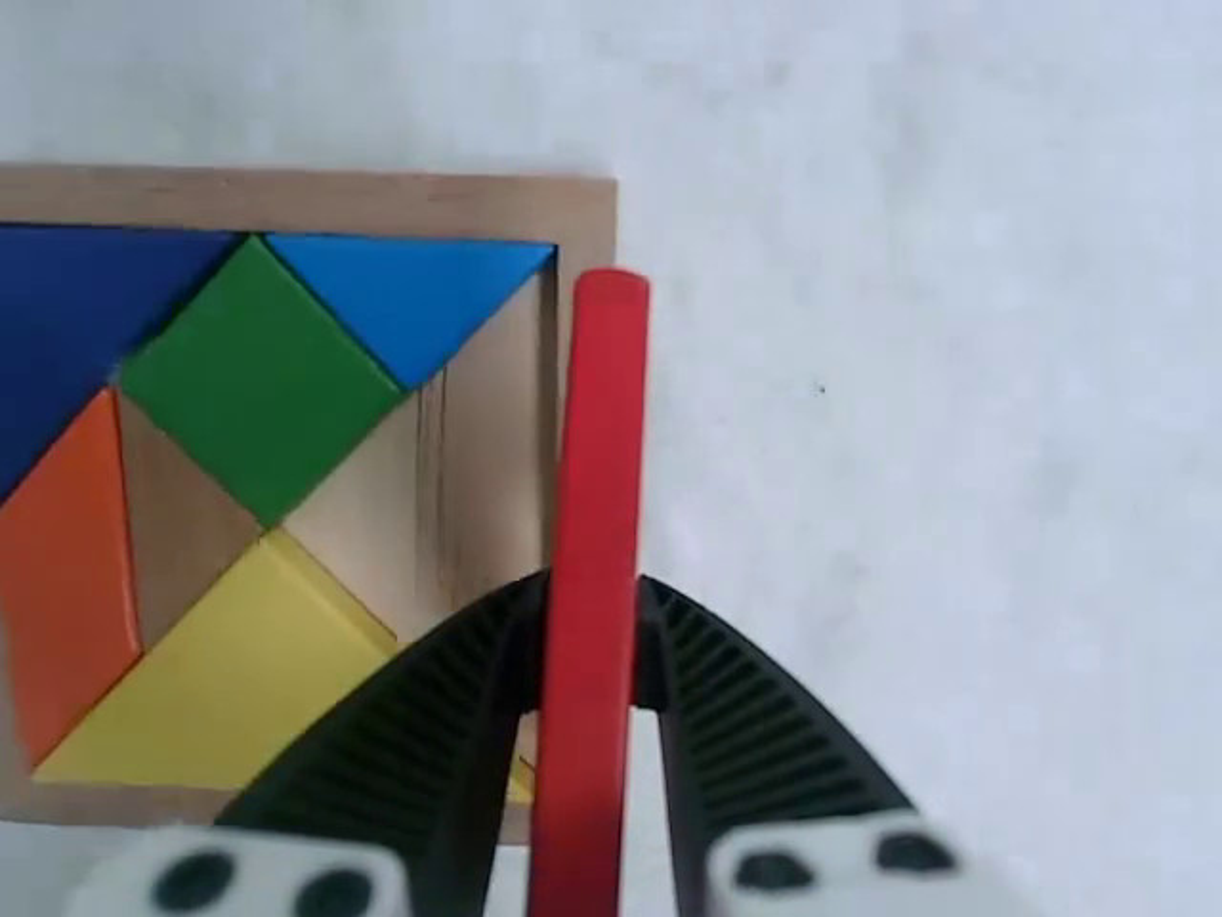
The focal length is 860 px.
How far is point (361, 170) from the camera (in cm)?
14.0
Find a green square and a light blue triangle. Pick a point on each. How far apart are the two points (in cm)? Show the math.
Green square: pixel (258, 373), depth ≈ 14.0 cm
Light blue triangle: pixel (411, 289), depth ≈ 13.7 cm
Difference in the image plane ≈ 2.9 cm
Depth difference = 14.0 − 13.7 = 0.3 cm
Distance = √(difference in the image plane² + depth difference²) = √(2.9² + 0.3²) = 2.9 cm
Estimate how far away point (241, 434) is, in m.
0.143
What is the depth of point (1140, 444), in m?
0.146
